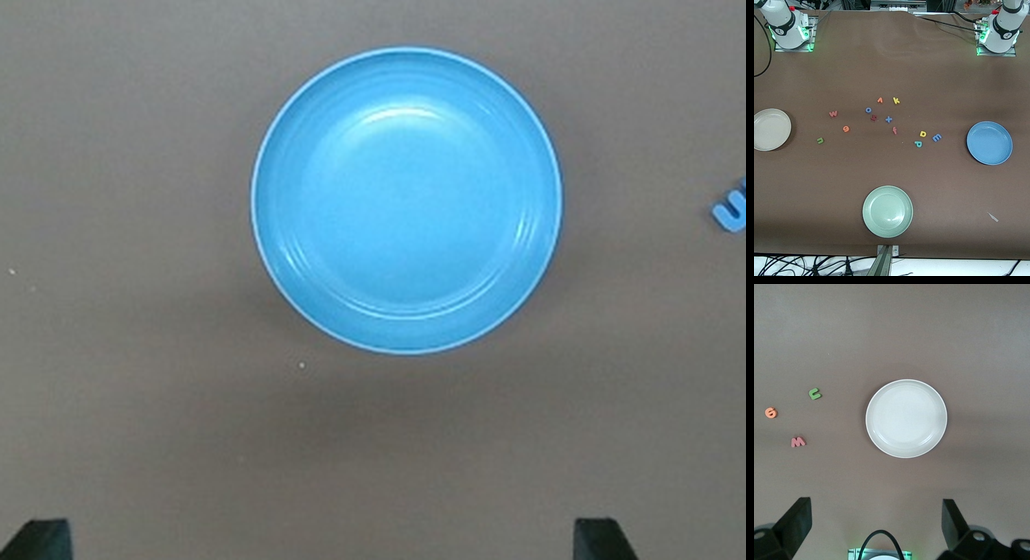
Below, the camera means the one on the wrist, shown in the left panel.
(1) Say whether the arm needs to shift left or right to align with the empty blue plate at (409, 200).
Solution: Right
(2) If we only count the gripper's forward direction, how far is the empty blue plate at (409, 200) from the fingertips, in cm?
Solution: About 39.8 cm
